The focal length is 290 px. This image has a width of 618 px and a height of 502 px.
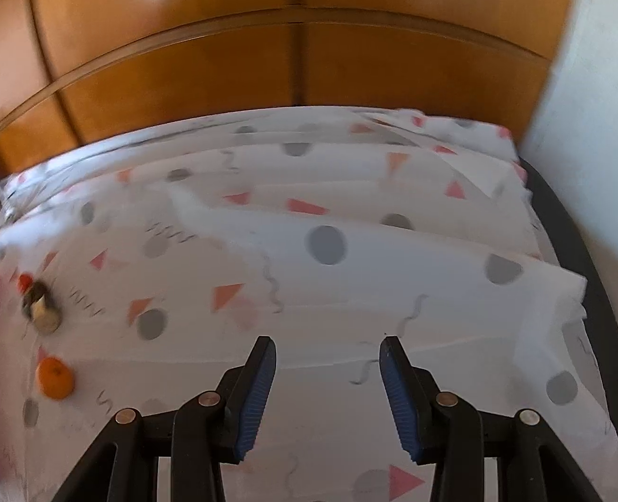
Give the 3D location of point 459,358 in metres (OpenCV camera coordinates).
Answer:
(0.112, 0.080, 0.186)

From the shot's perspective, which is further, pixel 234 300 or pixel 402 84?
pixel 402 84

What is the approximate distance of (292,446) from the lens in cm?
16.0

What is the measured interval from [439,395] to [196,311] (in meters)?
0.198

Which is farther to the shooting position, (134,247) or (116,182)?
(116,182)

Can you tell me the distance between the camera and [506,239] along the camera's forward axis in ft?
0.834

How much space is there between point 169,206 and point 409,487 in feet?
1.093

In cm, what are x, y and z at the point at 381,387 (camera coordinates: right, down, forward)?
(5.0, 9.4, 18.1)

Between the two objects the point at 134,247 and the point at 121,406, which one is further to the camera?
the point at 134,247

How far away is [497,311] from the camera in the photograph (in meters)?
0.182

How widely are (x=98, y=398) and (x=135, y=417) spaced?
184mm

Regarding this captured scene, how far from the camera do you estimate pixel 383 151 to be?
285 millimetres

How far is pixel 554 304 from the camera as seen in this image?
162 mm

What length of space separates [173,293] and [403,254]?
19.2cm

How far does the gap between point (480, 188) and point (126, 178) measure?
0.398 metres

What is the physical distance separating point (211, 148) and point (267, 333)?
9.59 inches

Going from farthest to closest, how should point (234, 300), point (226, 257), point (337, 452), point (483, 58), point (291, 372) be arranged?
point (483, 58) > point (226, 257) > point (234, 300) > point (291, 372) > point (337, 452)

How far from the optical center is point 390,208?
275mm

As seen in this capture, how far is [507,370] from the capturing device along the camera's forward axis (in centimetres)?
17.5

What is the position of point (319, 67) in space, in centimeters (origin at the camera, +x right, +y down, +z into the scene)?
(1.0, -23.7, 32.0)

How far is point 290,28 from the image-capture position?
0.276m

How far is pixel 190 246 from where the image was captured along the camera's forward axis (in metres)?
0.262

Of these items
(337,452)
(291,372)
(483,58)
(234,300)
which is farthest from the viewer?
(483,58)
